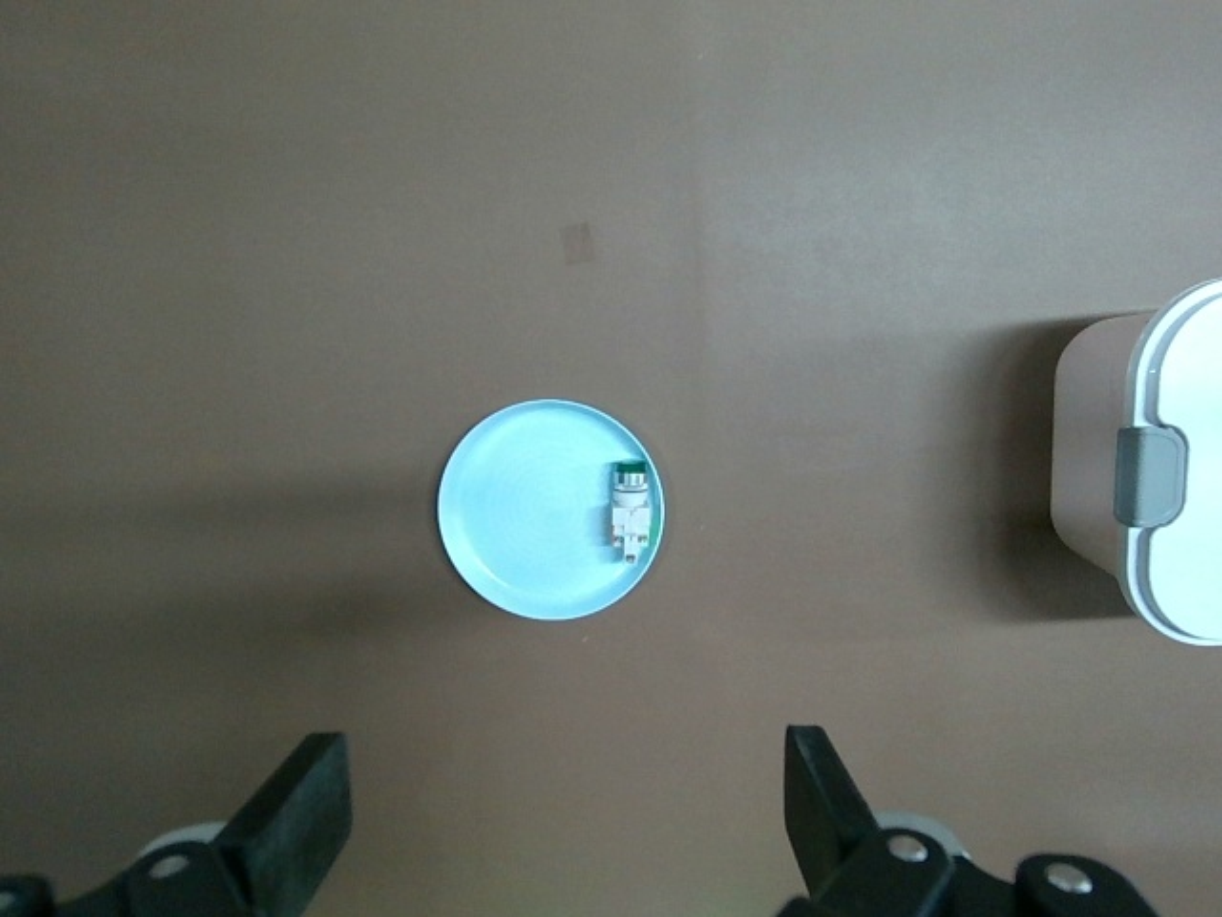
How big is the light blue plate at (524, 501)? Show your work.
True span ≈ 18.6 cm
Edges: (438, 510), (663, 510)
Span in the image = 663 − 438 = 225 px
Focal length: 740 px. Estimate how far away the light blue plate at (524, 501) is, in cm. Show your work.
Distance from the camera = focal length × true span ÷ span in the image = 740 × 18.6 ÷ 225 = 61.2 cm
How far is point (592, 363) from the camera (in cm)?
60.1
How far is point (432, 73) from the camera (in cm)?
56.5
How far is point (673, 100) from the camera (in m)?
0.568
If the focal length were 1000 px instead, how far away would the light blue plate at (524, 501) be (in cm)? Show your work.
Distance from the camera = focal length × true span ÷ span in the image = 1000 × 18.6 ÷ 225 = 82.7 cm
